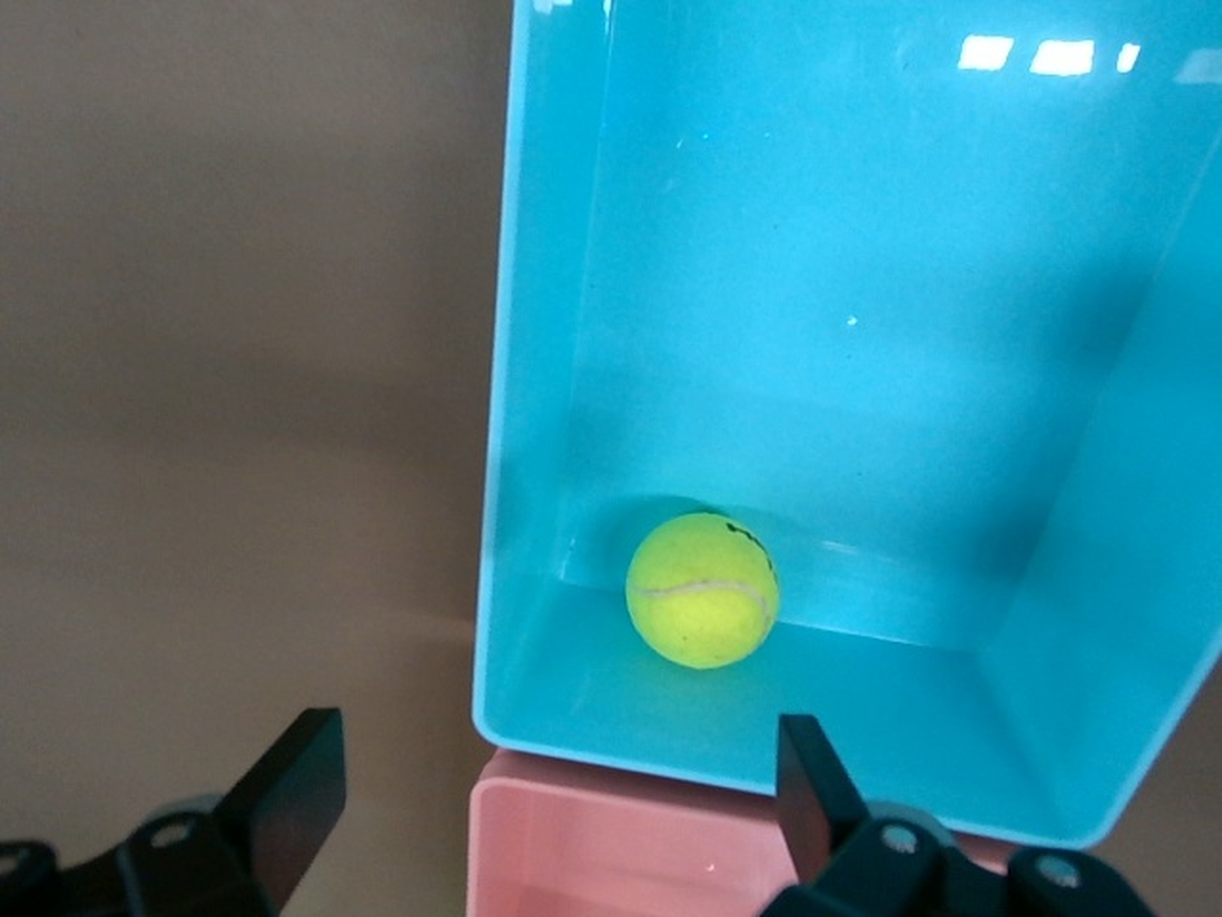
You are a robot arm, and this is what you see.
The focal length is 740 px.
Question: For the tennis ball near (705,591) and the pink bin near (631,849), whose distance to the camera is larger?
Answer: The pink bin.

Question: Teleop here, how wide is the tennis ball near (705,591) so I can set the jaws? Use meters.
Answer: Around 0.066 m.

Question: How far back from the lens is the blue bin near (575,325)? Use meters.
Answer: Around 0.306 m.

